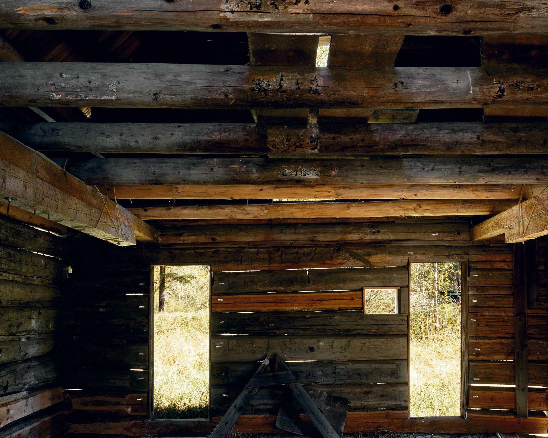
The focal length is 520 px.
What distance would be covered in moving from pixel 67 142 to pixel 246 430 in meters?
4.75

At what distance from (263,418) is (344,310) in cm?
179

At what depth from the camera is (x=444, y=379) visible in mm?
9526

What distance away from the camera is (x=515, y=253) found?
7008 millimetres

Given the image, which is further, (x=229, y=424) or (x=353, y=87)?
(x=229, y=424)

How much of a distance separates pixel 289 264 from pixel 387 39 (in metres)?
4.98

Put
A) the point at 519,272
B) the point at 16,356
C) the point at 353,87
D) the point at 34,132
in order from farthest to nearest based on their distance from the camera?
the point at 519,272
the point at 16,356
the point at 34,132
the point at 353,87

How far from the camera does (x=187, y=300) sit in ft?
53.6

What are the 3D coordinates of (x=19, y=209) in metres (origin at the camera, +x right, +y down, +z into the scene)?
(-2.69, -0.10, 5.70)

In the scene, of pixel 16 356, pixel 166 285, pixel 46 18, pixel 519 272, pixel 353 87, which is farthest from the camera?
pixel 166 285

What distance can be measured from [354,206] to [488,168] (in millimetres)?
1995

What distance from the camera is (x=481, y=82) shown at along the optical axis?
281 cm

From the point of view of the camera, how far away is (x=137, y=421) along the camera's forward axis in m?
7.01

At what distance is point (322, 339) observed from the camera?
707 cm

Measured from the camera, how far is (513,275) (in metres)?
7.01

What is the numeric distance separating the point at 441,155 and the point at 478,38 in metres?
1.10

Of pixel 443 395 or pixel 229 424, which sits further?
pixel 443 395

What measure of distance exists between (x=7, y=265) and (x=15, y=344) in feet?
3.01

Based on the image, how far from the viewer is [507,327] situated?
22.7 ft

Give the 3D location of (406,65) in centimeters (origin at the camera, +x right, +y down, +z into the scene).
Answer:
(94, -109, 364)

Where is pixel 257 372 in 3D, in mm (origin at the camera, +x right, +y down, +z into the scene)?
(-213, 2017, 6819)

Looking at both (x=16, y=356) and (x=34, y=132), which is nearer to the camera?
(x=34, y=132)

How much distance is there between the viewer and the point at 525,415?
6722mm
